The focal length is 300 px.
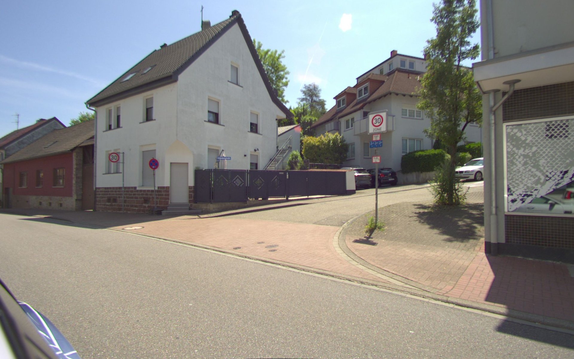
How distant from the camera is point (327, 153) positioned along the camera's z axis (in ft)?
85.2

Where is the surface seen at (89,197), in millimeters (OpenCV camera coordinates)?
(-14021, 1361, 21630)

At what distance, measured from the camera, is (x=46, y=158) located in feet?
83.0

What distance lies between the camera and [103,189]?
19.6 metres

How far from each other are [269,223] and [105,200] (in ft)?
44.9

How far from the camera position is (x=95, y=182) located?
66.5 feet

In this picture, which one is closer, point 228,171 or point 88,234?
point 88,234

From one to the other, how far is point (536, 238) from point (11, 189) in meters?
40.7

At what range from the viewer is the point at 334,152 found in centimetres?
2641

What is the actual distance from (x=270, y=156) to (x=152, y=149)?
27.0ft

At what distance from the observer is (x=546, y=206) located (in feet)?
22.2

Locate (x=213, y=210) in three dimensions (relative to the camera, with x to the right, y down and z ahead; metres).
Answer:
(-3.60, 1.59, 15.43)

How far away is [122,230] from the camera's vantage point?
37.1 feet

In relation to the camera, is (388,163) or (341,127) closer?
(388,163)

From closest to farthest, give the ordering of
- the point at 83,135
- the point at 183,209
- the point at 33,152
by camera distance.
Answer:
the point at 183,209
the point at 83,135
the point at 33,152

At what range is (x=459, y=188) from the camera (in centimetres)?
1157

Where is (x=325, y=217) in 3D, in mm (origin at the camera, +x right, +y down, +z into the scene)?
(1657, 1458, 11578)

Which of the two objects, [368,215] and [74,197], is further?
[74,197]

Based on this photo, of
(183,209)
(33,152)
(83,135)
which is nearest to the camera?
(183,209)

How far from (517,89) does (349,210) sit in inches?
294

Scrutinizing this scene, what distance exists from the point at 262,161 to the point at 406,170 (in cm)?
1075

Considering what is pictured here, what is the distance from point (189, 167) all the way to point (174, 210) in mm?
2381

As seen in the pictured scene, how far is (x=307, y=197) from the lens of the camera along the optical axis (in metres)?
17.4
